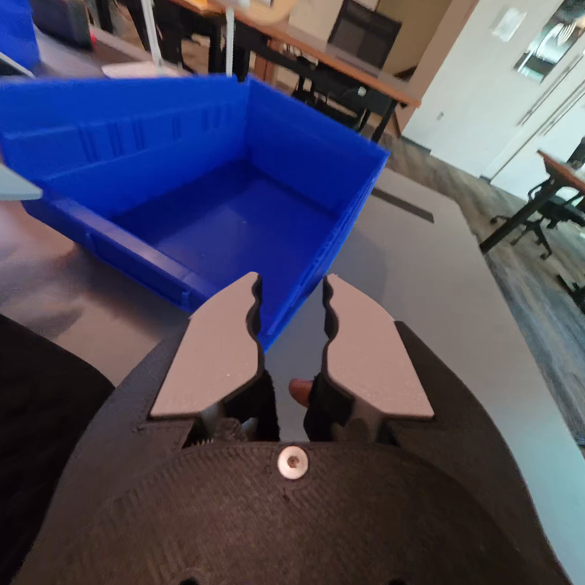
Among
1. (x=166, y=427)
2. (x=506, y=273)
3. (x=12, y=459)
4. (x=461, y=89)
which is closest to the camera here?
(x=166, y=427)

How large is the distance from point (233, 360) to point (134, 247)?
4.94 inches

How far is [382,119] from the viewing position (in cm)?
166.1

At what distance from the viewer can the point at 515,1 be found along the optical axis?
2.84 m

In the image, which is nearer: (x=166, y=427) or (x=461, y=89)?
(x=166, y=427)

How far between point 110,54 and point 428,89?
4506mm

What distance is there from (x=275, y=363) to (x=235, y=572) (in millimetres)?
164

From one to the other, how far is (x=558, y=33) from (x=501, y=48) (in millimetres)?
551

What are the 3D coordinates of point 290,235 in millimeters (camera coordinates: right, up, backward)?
(-2, 72, -312)

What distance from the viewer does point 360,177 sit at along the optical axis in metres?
0.33

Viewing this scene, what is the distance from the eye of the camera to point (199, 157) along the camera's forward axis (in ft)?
1.01

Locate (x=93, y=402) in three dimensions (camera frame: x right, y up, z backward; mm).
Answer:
(-108, -60, -135)

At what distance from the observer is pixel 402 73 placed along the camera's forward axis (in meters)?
4.55

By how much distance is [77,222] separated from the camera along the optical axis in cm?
16.0

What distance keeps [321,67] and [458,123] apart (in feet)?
11.33

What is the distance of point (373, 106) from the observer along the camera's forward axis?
1411 mm

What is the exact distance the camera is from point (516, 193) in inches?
160.51

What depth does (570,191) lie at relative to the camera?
8.829 feet

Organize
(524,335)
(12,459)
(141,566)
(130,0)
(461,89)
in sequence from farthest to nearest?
1. (461,89)
2. (524,335)
3. (130,0)
4. (12,459)
5. (141,566)

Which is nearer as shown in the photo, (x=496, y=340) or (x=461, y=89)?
(x=496, y=340)

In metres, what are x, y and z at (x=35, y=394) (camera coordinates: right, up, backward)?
(-0.131, -0.052, -0.127)

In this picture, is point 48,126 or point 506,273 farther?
point 506,273

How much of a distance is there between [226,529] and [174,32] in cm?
256.5
